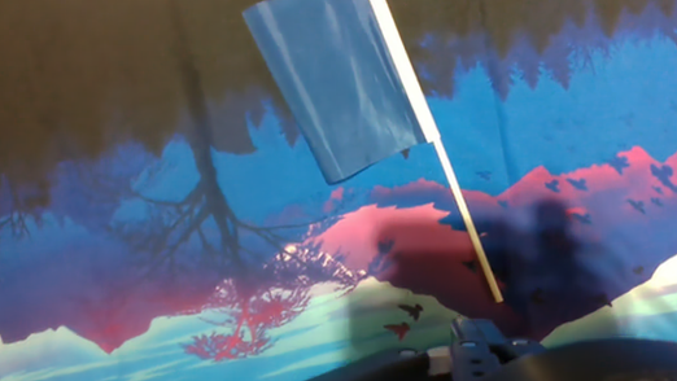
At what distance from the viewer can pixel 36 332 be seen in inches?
19.43

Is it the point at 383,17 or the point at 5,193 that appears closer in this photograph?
the point at 383,17

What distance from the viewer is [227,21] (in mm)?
454

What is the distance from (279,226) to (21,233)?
204 millimetres

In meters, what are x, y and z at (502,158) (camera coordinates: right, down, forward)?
(0.129, -0.025, 0.455)

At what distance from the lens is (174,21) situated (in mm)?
456

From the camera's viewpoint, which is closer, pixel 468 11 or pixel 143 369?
pixel 468 11

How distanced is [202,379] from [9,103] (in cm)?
26.5

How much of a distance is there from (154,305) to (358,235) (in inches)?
6.87

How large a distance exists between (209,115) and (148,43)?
2.75 inches

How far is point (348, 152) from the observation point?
1.512ft

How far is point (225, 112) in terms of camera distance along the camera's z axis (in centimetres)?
46.3

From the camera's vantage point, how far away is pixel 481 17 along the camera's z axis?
443 mm

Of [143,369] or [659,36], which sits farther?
[143,369]

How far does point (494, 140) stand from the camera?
453 millimetres

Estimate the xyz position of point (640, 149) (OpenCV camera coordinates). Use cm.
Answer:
(23.6, -3.2, 44.8)

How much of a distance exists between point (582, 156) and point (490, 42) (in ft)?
0.377

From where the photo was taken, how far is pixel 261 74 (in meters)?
0.458

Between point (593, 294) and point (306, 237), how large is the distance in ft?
0.776

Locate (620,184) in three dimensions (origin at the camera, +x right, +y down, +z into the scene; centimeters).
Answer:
(22.3, -0.5, 45.3)

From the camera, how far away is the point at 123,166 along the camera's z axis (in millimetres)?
473
